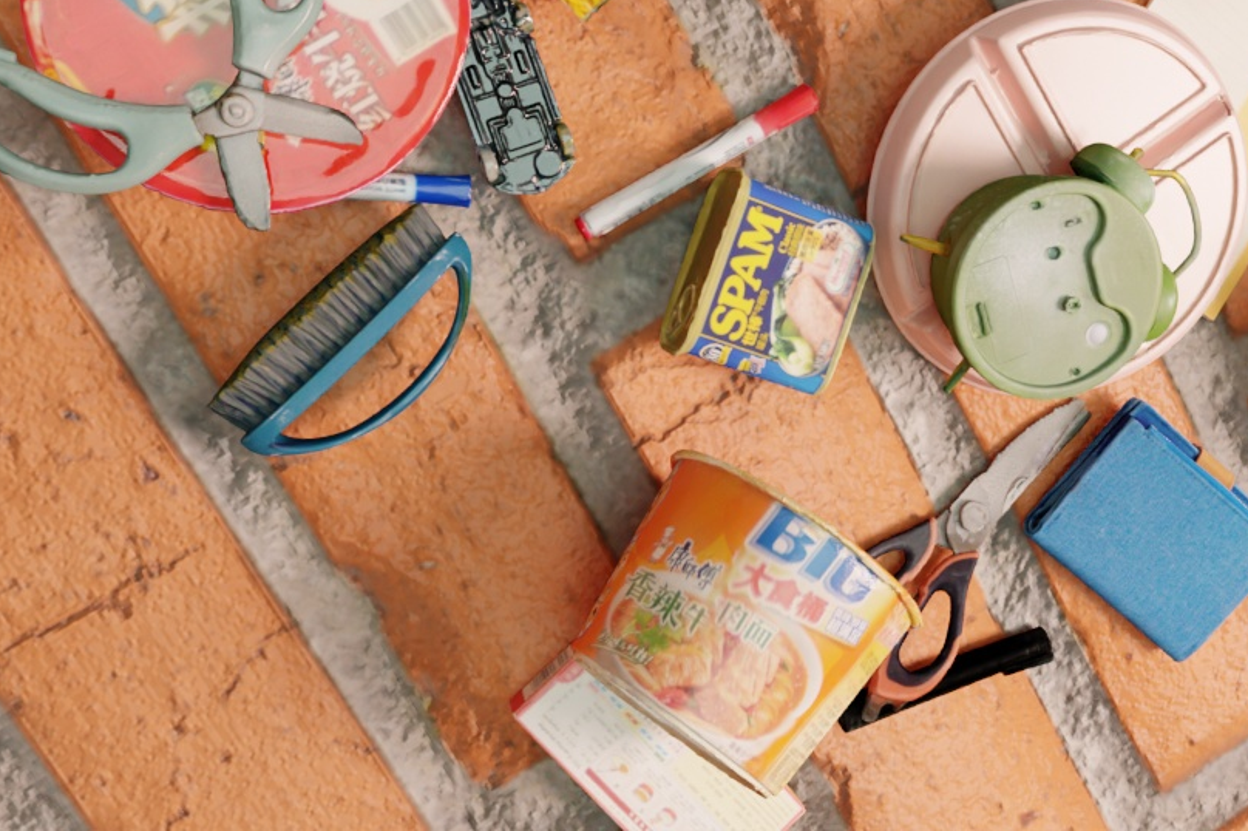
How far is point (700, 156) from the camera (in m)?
0.74
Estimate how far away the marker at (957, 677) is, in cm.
80.4
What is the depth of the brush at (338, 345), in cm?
69.0
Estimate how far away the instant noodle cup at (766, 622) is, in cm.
69.2
